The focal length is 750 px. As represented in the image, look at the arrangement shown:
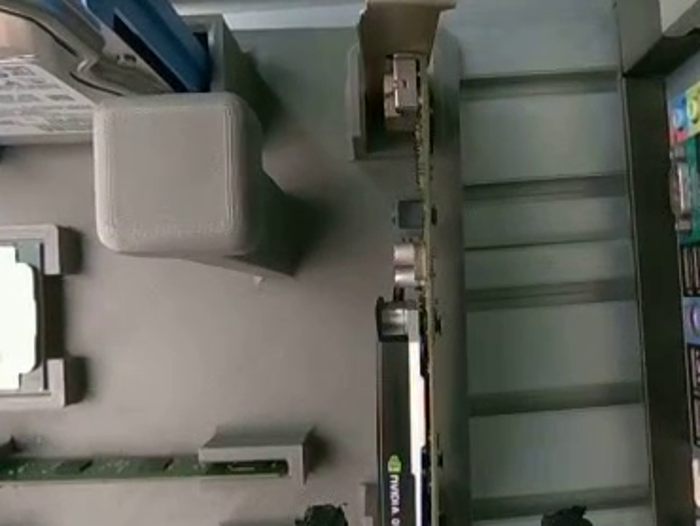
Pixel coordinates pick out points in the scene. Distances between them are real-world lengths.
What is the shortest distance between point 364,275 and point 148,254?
0.465 ft

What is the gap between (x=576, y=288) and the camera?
276mm

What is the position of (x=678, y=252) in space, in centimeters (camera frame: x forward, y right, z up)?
(25.6, 11.6, 0.4)

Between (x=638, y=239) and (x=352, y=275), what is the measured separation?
104 mm

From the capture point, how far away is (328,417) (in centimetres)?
27.6

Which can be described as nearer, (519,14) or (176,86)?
(176,86)

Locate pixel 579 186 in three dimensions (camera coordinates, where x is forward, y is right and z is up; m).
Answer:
(0.278, 0.087, 0.029)

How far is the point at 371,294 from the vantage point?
277 mm

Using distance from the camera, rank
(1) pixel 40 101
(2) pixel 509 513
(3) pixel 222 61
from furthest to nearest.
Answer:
(2) pixel 509 513 > (3) pixel 222 61 > (1) pixel 40 101

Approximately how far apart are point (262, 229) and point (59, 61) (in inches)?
2.92

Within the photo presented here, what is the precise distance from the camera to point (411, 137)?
0.265 metres

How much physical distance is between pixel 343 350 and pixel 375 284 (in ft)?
0.090

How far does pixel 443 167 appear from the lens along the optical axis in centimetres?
27.7

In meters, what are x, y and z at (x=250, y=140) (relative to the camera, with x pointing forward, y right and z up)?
(0.144, -0.019, 0.023)

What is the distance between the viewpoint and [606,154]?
0.278 metres

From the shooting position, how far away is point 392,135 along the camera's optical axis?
26.5 centimetres

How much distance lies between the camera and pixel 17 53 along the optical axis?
17.7cm

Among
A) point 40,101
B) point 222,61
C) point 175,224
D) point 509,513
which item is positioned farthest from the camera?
point 509,513

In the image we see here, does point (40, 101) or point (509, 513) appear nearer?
point (40, 101)

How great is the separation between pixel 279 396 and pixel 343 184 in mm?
82

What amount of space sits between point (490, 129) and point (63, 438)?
0.197m

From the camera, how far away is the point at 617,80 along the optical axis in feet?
0.881

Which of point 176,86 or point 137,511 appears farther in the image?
point 137,511
